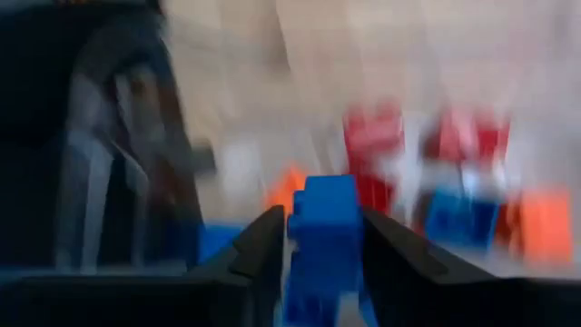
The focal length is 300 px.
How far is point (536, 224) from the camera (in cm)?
14.1
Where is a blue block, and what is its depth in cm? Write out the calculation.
Position in the image: (460, 222)
Endpoints: (457, 243), (466, 198)
Apparent span = √((466 − 457)² + (243 − 198)²) = 46 px
True span ≈ 2.5 cm
Depth = focal length × true span / apparent span = 300 × 2.5 / 46 = 16.3 cm
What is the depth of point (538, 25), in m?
0.178
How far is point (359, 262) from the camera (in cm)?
9.7
